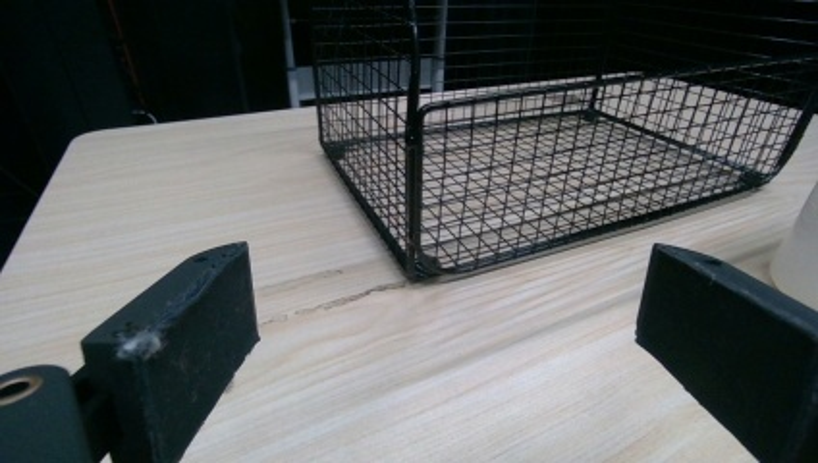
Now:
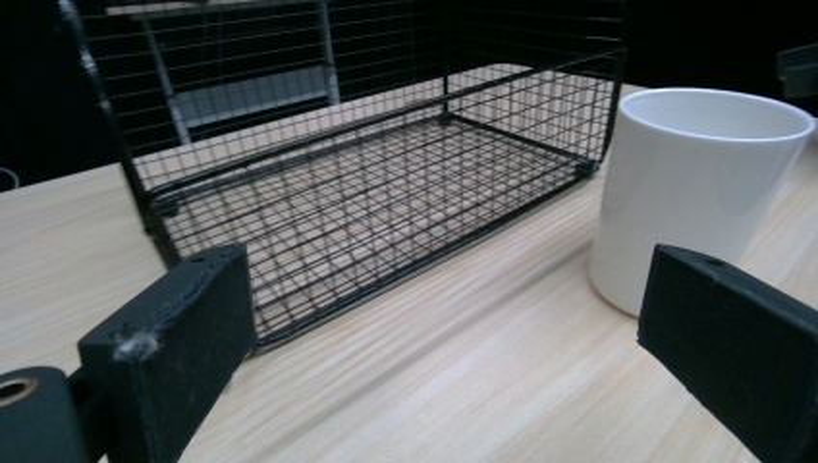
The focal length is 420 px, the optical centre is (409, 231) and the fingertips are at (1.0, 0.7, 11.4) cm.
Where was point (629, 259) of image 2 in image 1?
out of view
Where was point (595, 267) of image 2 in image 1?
[777, 269]
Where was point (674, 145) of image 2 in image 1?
out of view
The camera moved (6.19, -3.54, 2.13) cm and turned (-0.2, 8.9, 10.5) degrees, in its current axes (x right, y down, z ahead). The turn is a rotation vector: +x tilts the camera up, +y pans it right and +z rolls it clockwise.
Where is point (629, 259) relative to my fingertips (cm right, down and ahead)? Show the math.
Same point in image 1: out of view, so can't triangulate
Estimated depth ≈ 20.2 cm
Right of the camera = (x - centre x) × depth / focal length = (629 - 409) × 20.2 / 420 = 10.6 cm
Down from the camera = (y - centre y) × depth / focal length = (259 - 231) × 20.2 / 420 = 1.3 cm
From the fingertips = (right, down, depth) - fingertips = (10.6, 1.3, 20.2) - (1.0, 0.7, 11.4) = (9.6, 0.6, 8.8) cm
Between the fingers? no
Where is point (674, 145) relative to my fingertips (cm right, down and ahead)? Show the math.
Same point in image 1: out of view, so can't triangulate
Estimated depth ≈ 16.5 cm
Right of the camera = (x - centre x) × depth / focal length = (674 - 409) × 16.5 / 420 = 10.4 cm
Down from the camera = (y - centre y) × depth / focal length = (145 - 231) × 16.5 / 420 = -3.4 cm
From the fingertips = (right, down, depth) - fingertips = (10.4, -3.4, 16.5) - (1.0, 0.7, 11.4) = (9.4, -4.1, 5.1) cm
Between the fingers? no
